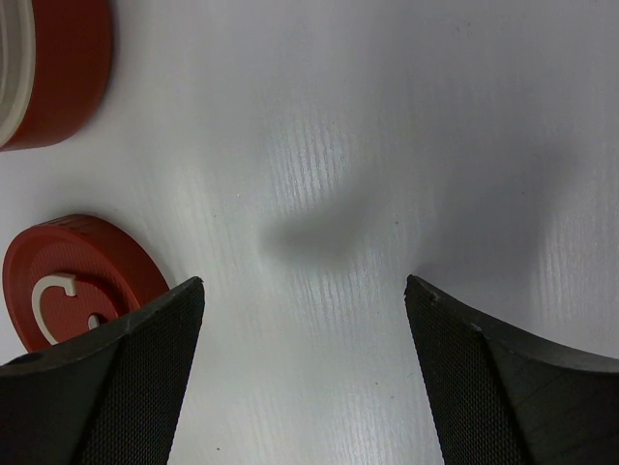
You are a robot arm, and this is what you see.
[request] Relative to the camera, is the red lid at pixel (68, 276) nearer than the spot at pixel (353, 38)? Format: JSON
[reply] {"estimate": false}
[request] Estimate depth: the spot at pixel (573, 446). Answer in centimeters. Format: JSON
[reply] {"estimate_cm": 6.0}
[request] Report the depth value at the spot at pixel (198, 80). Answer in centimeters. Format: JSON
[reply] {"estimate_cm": 16.0}
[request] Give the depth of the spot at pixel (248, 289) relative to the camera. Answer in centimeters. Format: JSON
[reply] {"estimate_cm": 18.2}
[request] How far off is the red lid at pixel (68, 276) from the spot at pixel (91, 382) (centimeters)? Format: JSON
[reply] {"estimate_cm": 15.9}
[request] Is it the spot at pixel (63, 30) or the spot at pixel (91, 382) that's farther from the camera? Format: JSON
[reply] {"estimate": "spot at pixel (63, 30)"}
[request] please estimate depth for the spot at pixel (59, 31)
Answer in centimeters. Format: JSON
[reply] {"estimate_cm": 14.1}
